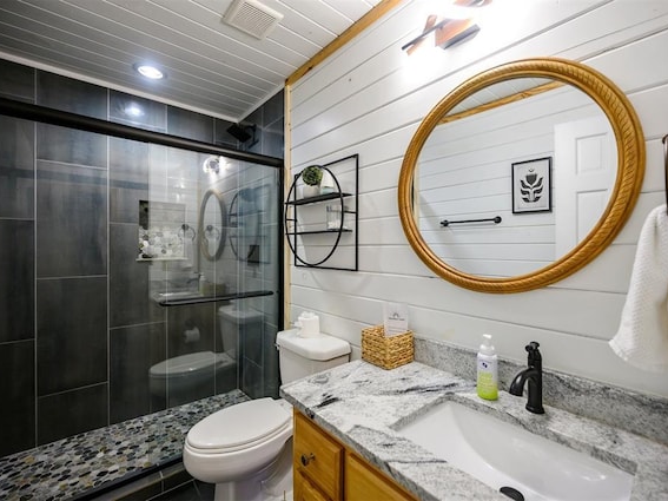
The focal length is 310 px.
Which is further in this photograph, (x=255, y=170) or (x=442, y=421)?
(x=255, y=170)

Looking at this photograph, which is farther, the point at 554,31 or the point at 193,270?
the point at 193,270

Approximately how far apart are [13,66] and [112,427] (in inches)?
90.9

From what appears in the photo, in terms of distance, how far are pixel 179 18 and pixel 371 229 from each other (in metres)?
1.35

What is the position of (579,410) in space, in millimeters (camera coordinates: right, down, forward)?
(639, 417, 787)

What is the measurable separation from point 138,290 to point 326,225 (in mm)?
1495

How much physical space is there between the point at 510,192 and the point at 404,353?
68 centimetres

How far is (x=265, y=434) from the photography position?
1.40 metres

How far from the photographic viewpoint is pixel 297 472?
3.20ft

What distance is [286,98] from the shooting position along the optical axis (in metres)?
2.02

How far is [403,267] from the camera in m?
1.26

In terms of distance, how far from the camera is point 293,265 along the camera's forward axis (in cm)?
195

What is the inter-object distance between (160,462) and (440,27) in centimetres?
249

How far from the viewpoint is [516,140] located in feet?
3.06

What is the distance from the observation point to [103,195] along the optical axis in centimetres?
209

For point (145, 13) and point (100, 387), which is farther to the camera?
point (100, 387)

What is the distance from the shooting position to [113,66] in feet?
6.27

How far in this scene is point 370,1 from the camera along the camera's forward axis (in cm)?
137

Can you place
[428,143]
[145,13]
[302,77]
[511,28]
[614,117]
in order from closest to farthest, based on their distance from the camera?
1. [614,117]
2. [511,28]
3. [428,143]
4. [145,13]
5. [302,77]

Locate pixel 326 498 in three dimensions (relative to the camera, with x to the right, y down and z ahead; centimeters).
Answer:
(-2, 67, 84)

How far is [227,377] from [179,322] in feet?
1.84

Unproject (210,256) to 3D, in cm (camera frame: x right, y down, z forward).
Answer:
(-88, 4, 222)

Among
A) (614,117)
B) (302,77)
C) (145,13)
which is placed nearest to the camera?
(614,117)
